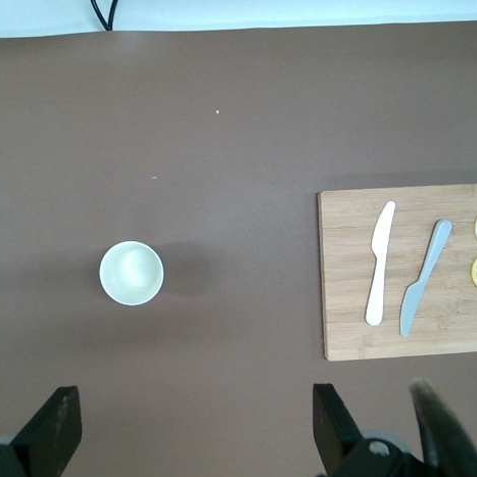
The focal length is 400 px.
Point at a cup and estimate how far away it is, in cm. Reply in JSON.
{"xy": [130, 268], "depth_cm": 54.9}
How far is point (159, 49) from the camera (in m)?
0.546
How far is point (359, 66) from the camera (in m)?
0.555
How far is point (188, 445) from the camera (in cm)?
55.9
